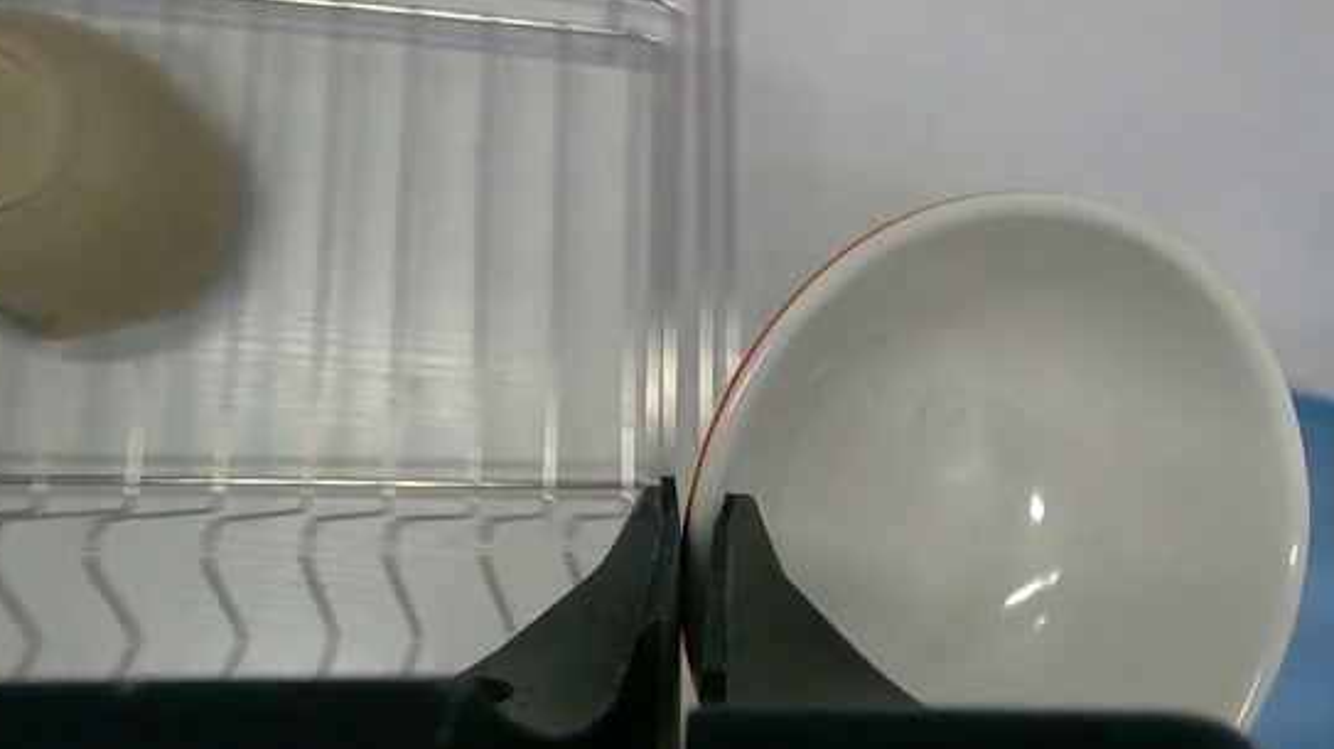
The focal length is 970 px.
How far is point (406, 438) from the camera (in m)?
0.396
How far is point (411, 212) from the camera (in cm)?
40.7
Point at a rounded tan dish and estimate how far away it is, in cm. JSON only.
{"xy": [72, 170], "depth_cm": 30.1}
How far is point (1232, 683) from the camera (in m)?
0.173
